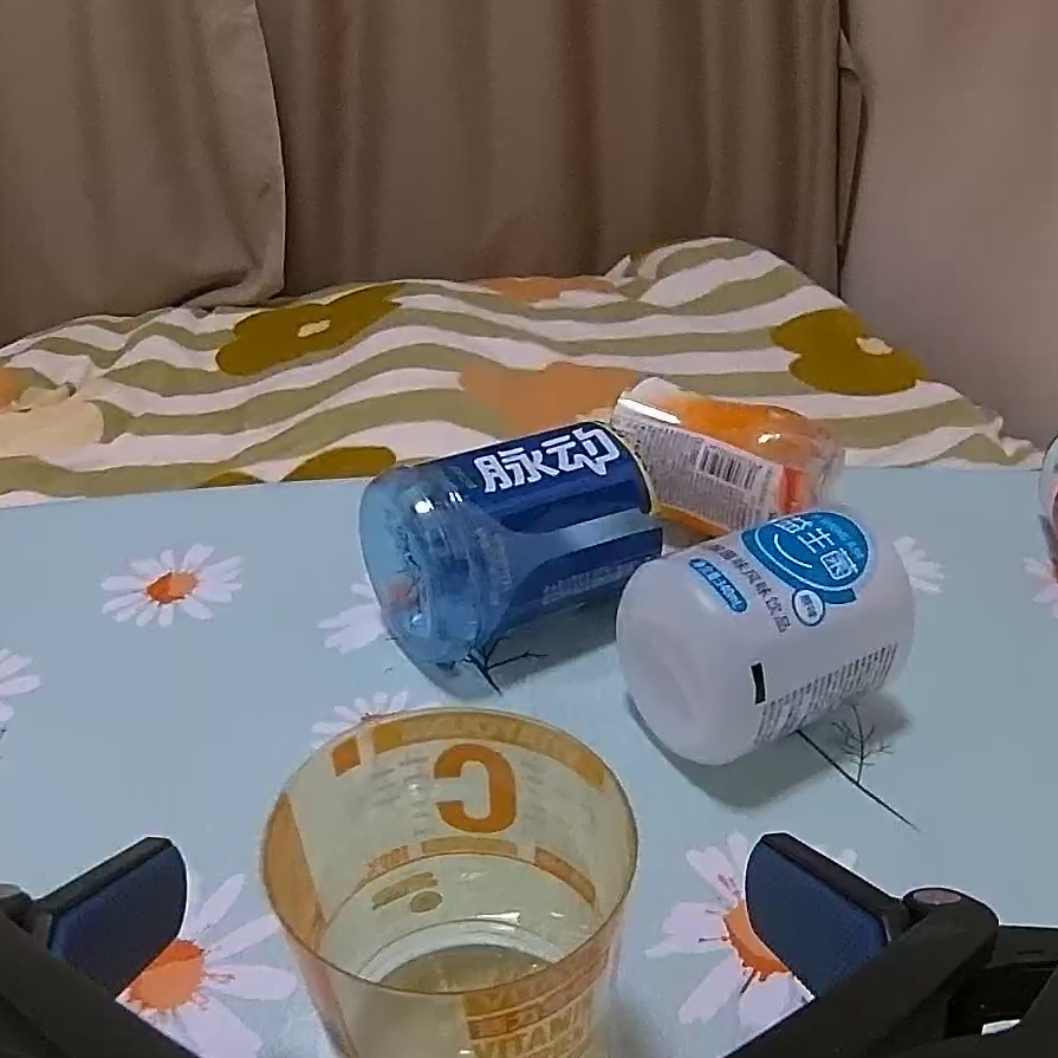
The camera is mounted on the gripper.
If the white bottle at (748, 633) were knocked directly away from the blue bottle at (479, 543), would it slide toward the left or right edge of the picture?
Right.

Which is nearer to bumping into the top border of the picture: the cup or the orange bottle at (721, 462)?
The orange bottle.

Which way do you tap the cup, left or right in this view, to open the gap between it and the white bottle at (748, 633)?
Left.

Going by the picture, should the orange bottle at (721, 462) be shifted right or left to make it less off-centre?
Left.

Which of the cup or the blue bottle at (479, 543) could the wrist camera touch with a longer straight move?
The blue bottle.

Exchanging the cup with the orange bottle at (721, 462), does the orange bottle at (721, 462) travel toward the image's right or left side?
Left.

